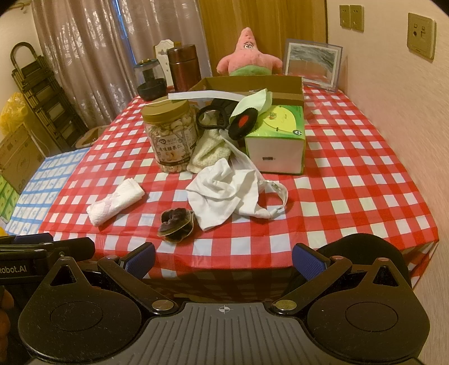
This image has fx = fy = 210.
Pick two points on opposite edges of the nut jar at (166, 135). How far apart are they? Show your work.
Actual size ≈ 9.3 cm
Edge pixels: (149, 139), (196, 129)
Size in the image = √((196 - 149)² + (139 - 129)²) = 48 px
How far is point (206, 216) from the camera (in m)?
0.326
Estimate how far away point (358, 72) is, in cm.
47.0
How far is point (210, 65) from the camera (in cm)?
77.5
